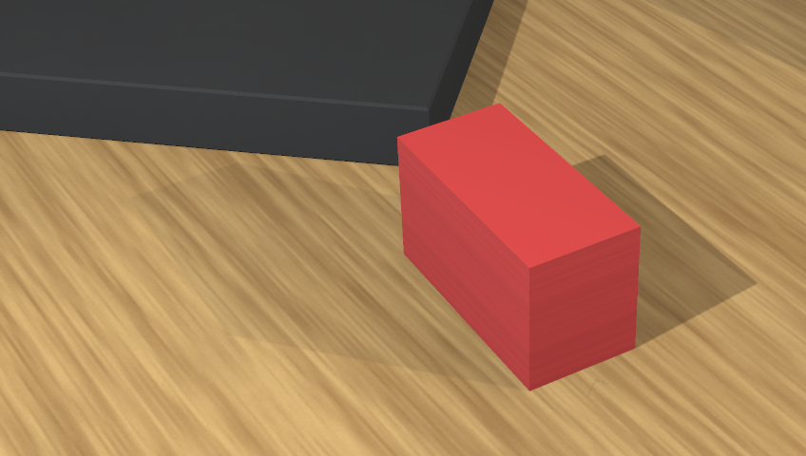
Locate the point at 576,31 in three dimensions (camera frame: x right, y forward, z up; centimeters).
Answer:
(5.5, 53.4, 6.2)

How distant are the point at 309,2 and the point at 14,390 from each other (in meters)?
0.166

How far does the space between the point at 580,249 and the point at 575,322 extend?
0.83 inches

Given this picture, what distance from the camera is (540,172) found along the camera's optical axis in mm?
407

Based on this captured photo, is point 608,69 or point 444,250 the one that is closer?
point 444,250

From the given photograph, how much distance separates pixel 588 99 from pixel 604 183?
0.044m

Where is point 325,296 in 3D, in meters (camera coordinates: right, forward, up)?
(-0.020, 0.431, -0.018)

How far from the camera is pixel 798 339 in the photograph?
16.11 inches

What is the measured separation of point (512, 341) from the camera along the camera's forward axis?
1.306 ft

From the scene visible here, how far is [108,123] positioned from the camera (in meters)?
0.491

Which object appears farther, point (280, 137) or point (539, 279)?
point (280, 137)

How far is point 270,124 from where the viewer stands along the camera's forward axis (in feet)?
1.569

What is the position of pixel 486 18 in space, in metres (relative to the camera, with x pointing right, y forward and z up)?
(0.027, 0.540, 0.067)

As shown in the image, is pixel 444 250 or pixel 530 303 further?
pixel 444 250

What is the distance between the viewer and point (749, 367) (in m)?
0.402

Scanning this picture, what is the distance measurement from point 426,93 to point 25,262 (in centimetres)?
11.9

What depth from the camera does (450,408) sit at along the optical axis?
395 millimetres

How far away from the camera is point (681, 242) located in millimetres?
443

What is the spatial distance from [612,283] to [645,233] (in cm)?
5.7

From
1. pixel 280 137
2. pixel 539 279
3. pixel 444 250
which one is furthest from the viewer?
pixel 280 137

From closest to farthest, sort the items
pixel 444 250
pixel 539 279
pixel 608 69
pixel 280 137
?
pixel 539 279
pixel 444 250
pixel 280 137
pixel 608 69

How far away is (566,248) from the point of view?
1.253ft

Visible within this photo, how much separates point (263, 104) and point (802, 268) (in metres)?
0.155
